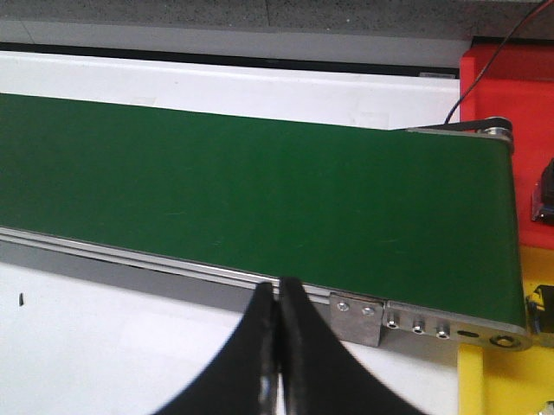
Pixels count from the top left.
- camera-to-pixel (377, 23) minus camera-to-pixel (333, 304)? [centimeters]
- 17.4 cm
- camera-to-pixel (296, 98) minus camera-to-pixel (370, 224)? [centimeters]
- 20.1 cm
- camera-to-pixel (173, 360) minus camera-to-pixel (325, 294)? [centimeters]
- 5.1 cm
